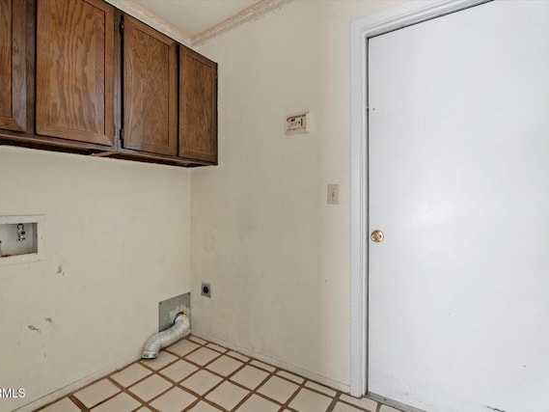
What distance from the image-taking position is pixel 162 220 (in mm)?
2218

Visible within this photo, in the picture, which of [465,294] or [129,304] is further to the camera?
[129,304]

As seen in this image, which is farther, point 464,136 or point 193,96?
point 193,96

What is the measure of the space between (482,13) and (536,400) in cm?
174

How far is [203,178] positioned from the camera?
2349 millimetres

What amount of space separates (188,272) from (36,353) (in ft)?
3.44

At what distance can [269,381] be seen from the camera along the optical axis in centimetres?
183

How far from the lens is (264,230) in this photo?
2.04 meters

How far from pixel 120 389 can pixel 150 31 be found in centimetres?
205

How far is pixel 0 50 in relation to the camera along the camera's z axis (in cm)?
124

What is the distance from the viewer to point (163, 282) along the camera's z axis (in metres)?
2.23

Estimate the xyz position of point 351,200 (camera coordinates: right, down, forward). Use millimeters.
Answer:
(418, -32, 1713)

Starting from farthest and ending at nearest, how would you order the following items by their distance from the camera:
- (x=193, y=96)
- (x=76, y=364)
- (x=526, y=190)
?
(x=193, y=96) → (x=76, y=364) → (x=526, y=190)

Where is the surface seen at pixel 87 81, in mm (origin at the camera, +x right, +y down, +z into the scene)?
(-919, -610, 1496)

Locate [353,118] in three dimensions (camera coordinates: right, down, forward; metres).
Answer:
(0.43, -0.47, 1.70)

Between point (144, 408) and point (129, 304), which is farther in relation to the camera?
point (129, 304)

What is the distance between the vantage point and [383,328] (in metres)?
1.71

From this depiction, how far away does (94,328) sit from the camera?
1809 millimetres

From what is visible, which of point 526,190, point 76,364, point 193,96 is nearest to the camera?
point 526,190

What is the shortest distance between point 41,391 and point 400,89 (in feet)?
8.00

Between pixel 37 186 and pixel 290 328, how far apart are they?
1622mm

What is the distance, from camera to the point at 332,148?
1779mm

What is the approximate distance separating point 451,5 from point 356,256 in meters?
1.29
